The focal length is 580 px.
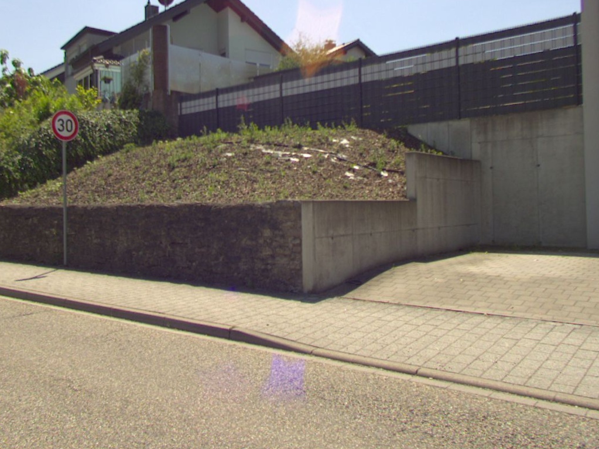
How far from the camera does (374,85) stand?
48.7 ft

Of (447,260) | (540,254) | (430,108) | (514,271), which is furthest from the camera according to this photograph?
(430,108)

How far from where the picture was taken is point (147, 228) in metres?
9.80

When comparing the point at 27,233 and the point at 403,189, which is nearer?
the point at 403,189

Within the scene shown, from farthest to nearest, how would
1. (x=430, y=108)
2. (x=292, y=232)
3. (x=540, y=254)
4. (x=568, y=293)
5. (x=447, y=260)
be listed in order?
1. (x=430, y=108)
2. (x=540, y=254)
3. (x=447, y=260)
4. (x=292, y=232)
5. (x=568, y=293)

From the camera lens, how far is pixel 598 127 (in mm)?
11924

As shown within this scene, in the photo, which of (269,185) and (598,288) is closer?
(598,288)

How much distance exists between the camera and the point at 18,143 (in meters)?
15.2

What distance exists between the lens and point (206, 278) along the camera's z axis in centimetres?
898

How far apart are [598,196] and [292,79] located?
26.5ft

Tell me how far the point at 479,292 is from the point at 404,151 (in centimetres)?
585

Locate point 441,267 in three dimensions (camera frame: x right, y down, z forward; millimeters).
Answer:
(2138, 623, 9296)

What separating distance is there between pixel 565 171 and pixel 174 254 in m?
8.07

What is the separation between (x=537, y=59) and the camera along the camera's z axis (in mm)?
12736

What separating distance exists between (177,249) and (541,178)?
7.79 metres

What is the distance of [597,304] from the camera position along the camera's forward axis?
6.85 m

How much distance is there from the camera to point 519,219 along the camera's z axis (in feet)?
42.6

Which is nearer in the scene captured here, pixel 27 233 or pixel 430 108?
pixel 27 233

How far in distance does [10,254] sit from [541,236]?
11.4 m

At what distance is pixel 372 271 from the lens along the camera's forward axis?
9.07 meters

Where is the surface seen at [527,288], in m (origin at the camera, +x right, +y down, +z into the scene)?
(2.77, 0.75, 7.61)

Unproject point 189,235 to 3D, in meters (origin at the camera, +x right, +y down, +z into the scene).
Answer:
(-1.78, 0.18, 9.27)

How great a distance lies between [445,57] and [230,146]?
5.35m
